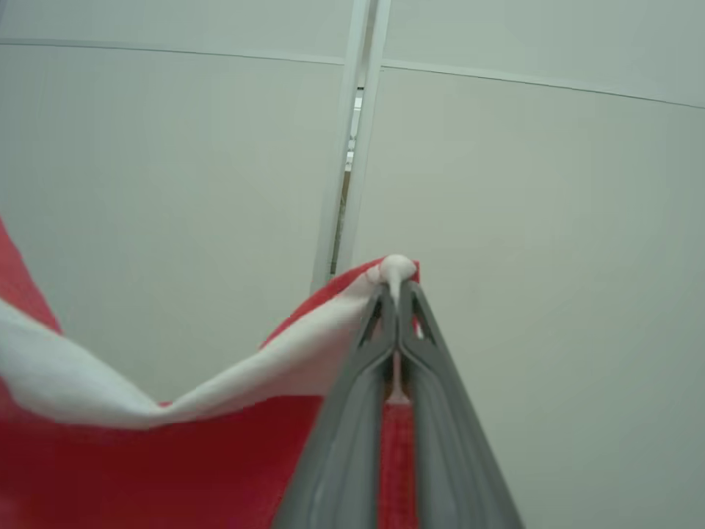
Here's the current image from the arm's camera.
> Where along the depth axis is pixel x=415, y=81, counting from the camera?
83.8 cm
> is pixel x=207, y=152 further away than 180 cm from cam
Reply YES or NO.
NO
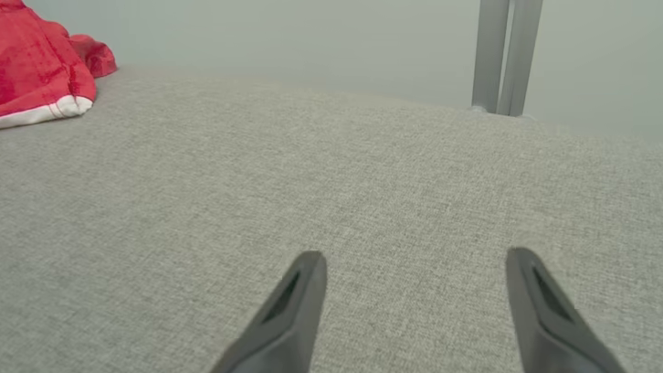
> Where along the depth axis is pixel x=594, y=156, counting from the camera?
26.0 cm
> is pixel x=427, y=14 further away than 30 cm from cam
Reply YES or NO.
YES
